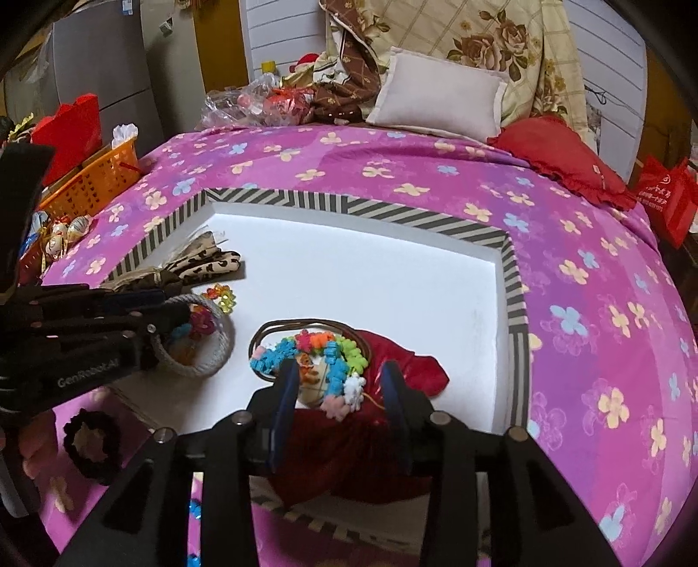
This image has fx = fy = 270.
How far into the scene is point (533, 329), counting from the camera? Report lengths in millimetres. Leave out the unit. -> 165
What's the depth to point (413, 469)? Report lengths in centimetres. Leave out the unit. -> 6.1
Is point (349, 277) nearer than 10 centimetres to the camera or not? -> no
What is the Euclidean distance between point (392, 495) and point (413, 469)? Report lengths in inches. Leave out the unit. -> 2.2
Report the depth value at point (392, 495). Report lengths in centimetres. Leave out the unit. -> 9.7
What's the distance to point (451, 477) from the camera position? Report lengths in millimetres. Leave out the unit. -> 50
